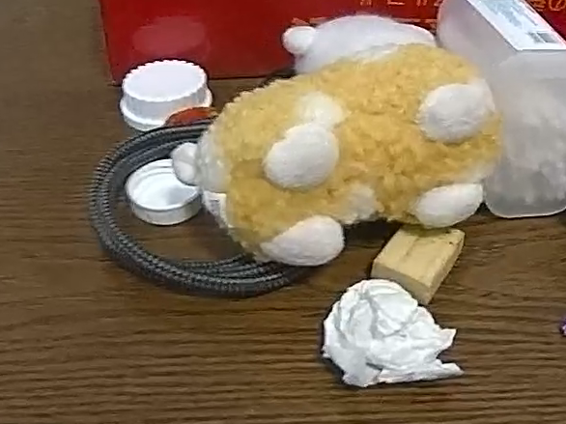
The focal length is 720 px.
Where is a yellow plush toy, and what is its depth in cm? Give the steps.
Pixel: (382, 123)
Endpoints: (258, 254), (446, 51)
Span in the image = sqrt((446 - 258)^2 + (254 - 51)^2) = 277 px
True span: about 9.4 cm
Distance from the camera = focal length * true span / span in the image = 720 * 9.4 / 277 = 24.4 cm
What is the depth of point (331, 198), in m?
0.23
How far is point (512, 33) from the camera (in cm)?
25.9
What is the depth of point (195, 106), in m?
0.31
